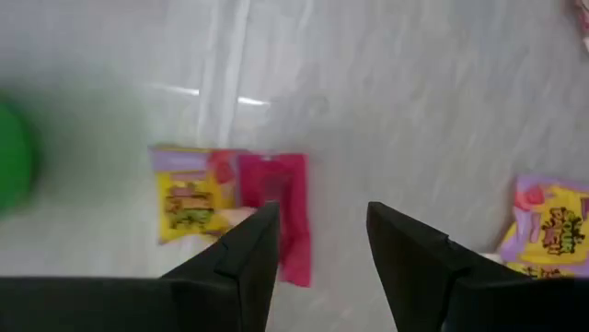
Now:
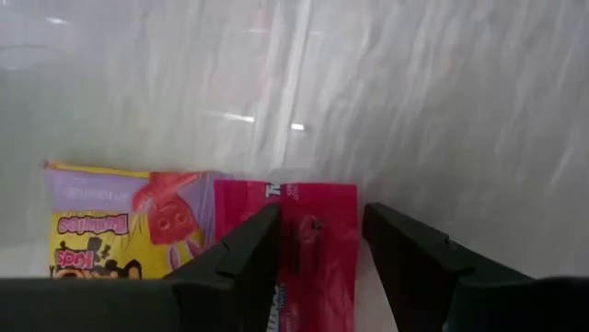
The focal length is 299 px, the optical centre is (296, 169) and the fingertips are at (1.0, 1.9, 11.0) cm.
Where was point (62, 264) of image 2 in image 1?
[174, 194]
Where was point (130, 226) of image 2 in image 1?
[205, 176]
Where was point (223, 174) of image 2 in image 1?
[242, 149]
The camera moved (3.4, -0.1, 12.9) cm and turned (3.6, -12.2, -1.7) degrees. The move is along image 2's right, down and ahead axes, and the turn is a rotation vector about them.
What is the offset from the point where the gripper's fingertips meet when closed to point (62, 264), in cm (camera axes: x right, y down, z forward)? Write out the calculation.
In image 1: (174, 194)
Lens distortion: small
Without the rotation = (174, 194) rotated by (-3.6, 12.2, 1.7) degrees = (242, 208)
Parallax in x = 242 - 62 = 180 px
Pixels from centre = 242 - 296 = -54 px
Depth = (focal length * move right - pixels from centre * move ahead) / parallax = (299 * 3.4 - (-54) * 12.9) / 180 = (1016.6 - (-696.6)) / 180 = 1713.2 / 180 = 9.5 cm
Right of the camera = (x - centre x) * depth / focal length = (62 - 296) * 9.5 / 299 = -7.4 cm
Down from the camera = (y - centre y) * depth / focal length = (264 - 169) * 9.5 / 299 = 3.0 cm
Offset = (right, down, depth) - fingertips = (-7.4, 3.0, 9.5) - (1.0, 1.9, 11.0) = (-8.4, 1.1, -1.5) cm
Between the fingers? no
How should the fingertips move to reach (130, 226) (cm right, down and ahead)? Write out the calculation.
In image 1: (205, 176)
Lens distortion: small
Without the rotation = (205, 176) rotated by (-3.6, 12.2, 1.7) degrees = (271, 193)
Parallax in x = 271 - 130 = 141 px
Pixels from centre = 271 - 296 = -25 px
Depth = (focal length * move right - pixels from centre * move ahead) / parallax = (299 * 3.4 - (-25) * 12.9) / 141 = (1016.6 - (-322.5)) / 141 = 1339.1 / 141 = 9.5 cm
Right of the camera = (x - centre x) * depth / focal length = (130 - 296) * 9.5 / 299 = -5.3 cm
Down from the camera = (y - centre y) * depth / focal length = (226 - 169) * 9.5 / 299 = 1.8 cm
Offset = (right, down, depth) - fingertips = (-5.3, 1.8, 9.5) - (1.0, 1.9, 11.0) = (-6.3, -0.1, -1.5) cm
Between the fingers? no
